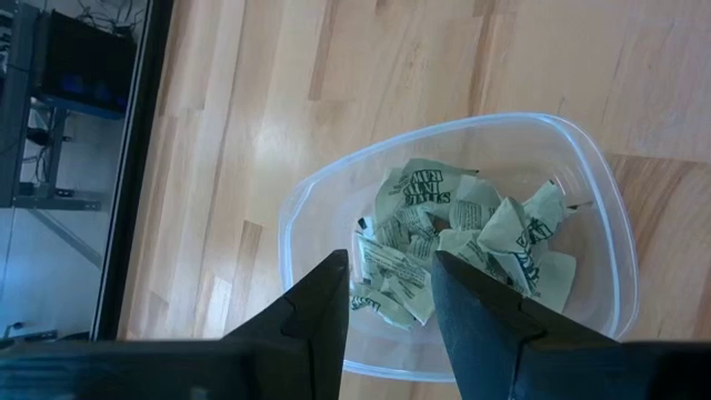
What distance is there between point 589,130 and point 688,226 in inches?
1.99

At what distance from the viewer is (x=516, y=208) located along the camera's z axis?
139 mm

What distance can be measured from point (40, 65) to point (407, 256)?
2452 millimetres

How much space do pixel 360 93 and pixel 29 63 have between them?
7.984 feet

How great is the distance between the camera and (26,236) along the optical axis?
3085mm

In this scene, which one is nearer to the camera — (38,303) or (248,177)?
(248,177)

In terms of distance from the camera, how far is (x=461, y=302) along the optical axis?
0.082m

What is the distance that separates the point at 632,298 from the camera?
0.459ft

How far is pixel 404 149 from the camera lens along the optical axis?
204 mm

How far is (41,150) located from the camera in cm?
231.9

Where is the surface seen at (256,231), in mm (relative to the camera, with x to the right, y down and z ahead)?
(-78, 21, 272)

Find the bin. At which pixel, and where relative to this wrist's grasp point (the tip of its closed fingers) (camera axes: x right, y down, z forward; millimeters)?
[606,211], offset (92, -16, 38)

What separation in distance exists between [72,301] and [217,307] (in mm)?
2954

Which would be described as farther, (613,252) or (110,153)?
(110,153)

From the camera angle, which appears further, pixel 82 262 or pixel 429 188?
pixel 82 262

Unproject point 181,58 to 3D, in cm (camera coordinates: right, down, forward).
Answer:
(-17.8, -14.6, 35.8)

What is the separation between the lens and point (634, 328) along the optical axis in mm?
139

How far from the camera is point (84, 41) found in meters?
1.939
